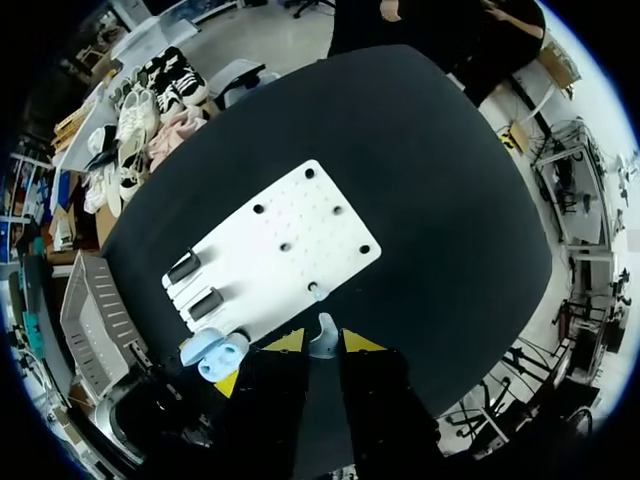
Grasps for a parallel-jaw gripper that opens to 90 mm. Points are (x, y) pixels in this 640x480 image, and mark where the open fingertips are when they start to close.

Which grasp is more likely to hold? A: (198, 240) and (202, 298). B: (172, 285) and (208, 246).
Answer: B

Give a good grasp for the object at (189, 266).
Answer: [[182, 255], [196, 279]]

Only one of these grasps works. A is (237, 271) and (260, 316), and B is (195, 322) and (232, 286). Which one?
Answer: B

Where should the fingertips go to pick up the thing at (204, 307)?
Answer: [[201, 290], [219, 315]]

